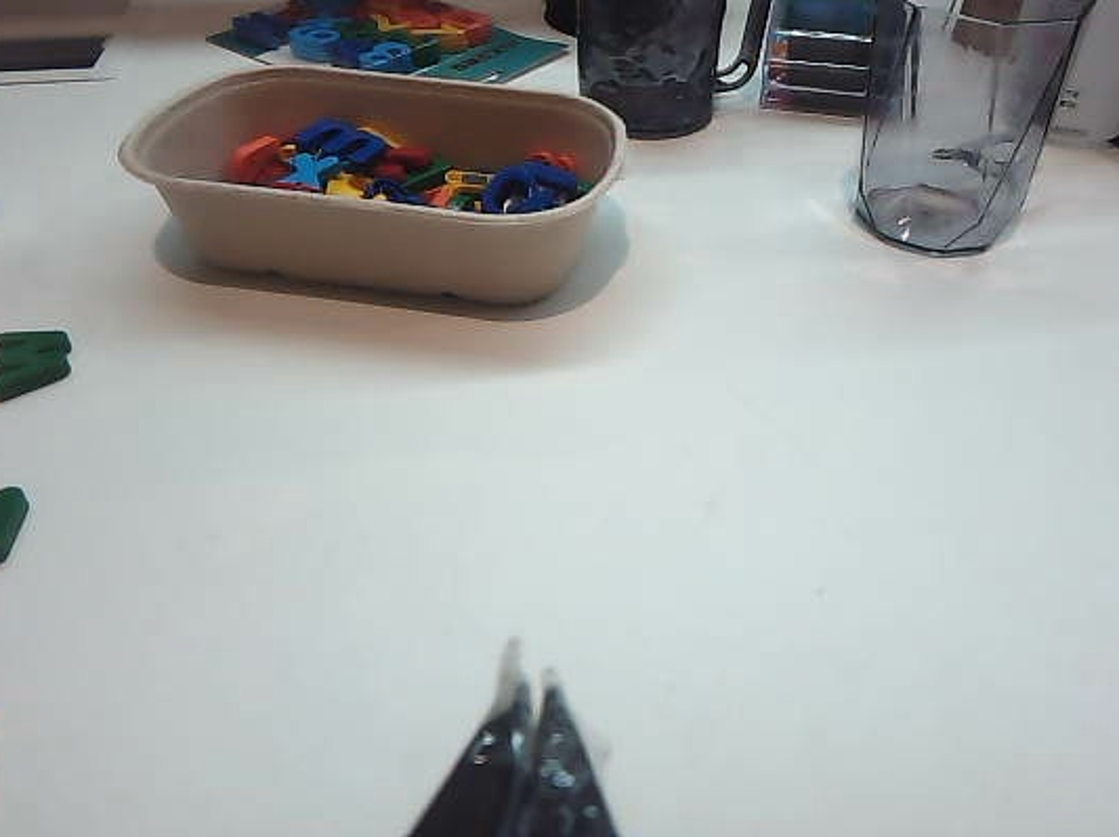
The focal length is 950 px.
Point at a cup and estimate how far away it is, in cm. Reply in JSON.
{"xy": [975, 34], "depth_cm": 34.7}
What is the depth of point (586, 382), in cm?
33.0
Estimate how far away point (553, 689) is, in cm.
23.6
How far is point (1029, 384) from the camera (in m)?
0.34
